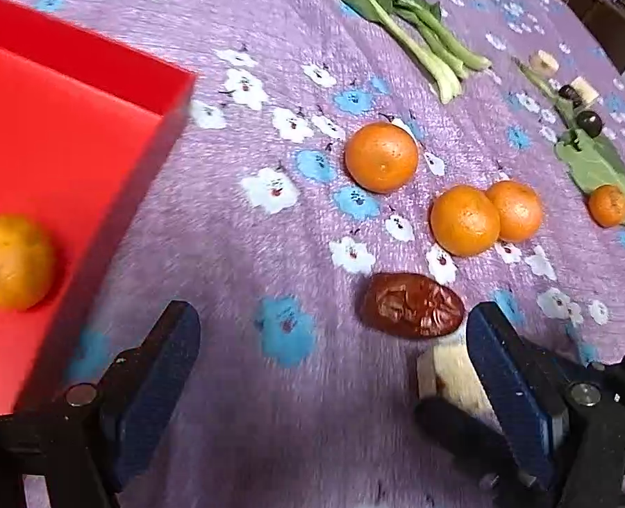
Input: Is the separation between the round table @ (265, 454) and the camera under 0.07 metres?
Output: nope
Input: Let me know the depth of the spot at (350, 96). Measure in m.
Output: 0.240 metres
